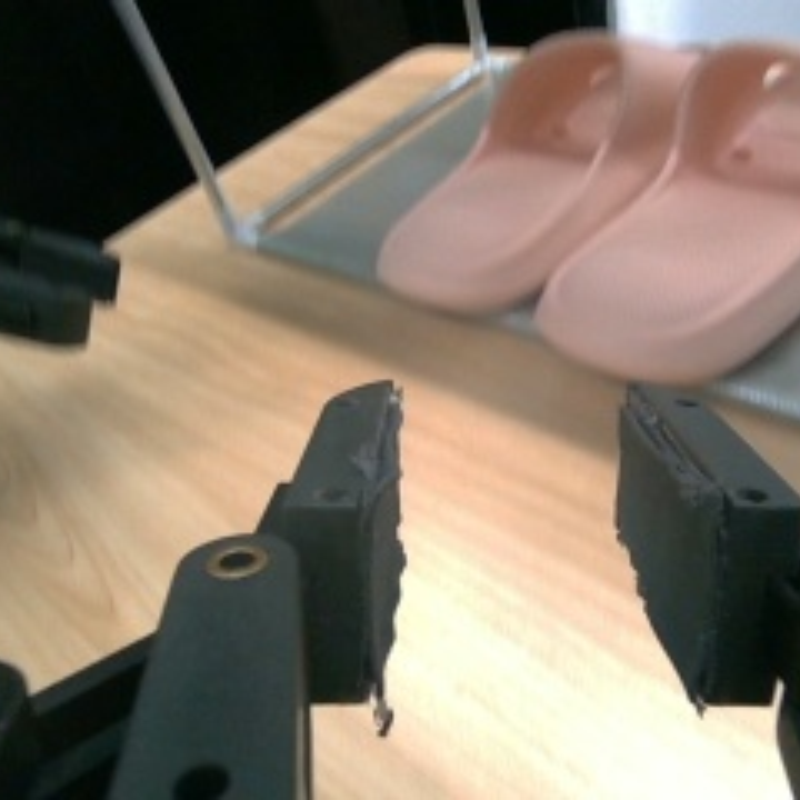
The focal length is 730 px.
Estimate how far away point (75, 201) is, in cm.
113.5
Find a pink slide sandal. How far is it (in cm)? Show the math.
Location: (565, 158)
Edge pixels: (443, 307), (643, 45)
Size in the image = √((643 - 443)² + (307 - 45)²) = 330 px
Actual size ≈ 15.8 cm
Distance = focal length × actual size / size in the image = 730 × 15.8 / 330 = 35.0 cm
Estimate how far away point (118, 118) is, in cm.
112.5
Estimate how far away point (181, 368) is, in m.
0.382
